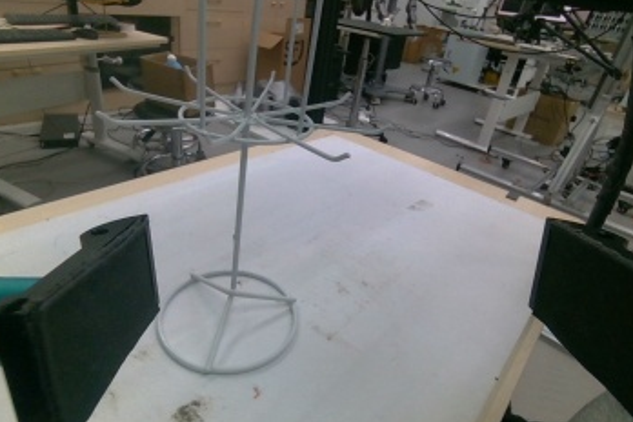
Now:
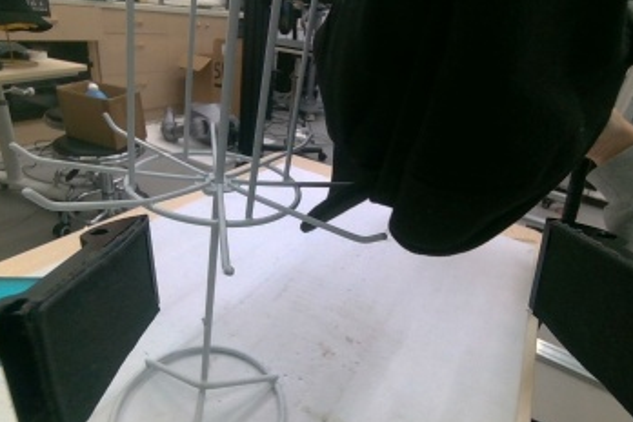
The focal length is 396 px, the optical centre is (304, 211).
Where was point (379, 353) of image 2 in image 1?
[389, 297]
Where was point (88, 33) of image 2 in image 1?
[171, 9]
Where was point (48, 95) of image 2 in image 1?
[133, 66]
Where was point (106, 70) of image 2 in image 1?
[185, 44]
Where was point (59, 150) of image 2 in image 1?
[139, 114]
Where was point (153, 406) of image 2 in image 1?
[193, 306]
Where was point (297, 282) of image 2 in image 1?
[327, 234]
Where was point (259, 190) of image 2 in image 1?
[307, 156]
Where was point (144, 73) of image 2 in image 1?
[219, 49]
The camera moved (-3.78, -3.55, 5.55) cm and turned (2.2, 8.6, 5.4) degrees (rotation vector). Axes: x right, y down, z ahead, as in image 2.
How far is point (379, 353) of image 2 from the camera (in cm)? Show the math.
Match in image 1: (389, 297)
Lens distortion: small
Without the rotation = (389, 297) rotated by (-2.2, -8.6, -5.4) degrees = (337, 305)
Disparity in y = 305 − 353 = -48 px
Pixels from centre = 305 − 211 = 94 px
Depth = (focal length × move down − pixels from centre × move ahead) / disparity = (396 × (-3.55) − 94 × 5.55) / (-48) = (-1405.8 − 521.7) / (-48) = -1927.5 / (-48) = 40.2 cm
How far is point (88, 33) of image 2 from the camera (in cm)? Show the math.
Match in image 1: (171, 9)
Lens distortion: small
Without the rotation = (171, 9) rotated by (-2.2, -8.6, -5.4) degrees = (85, 32)
Disparity in x = 85 − 88 = -3 px, too small to triangulate
Depth ≈ 241.5 cm
